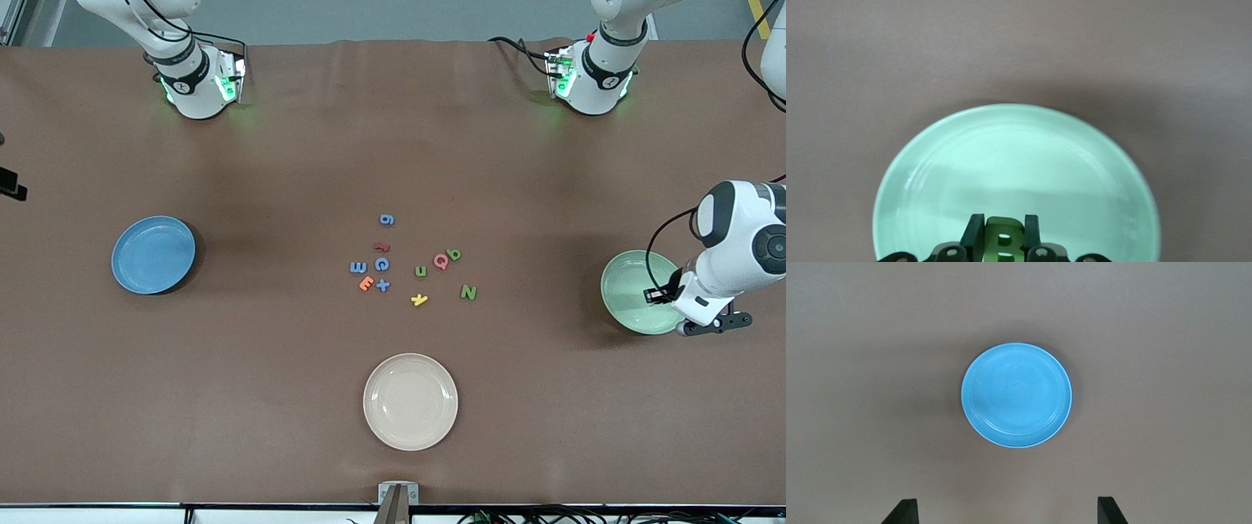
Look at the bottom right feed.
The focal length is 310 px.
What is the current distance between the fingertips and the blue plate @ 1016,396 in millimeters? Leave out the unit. 406
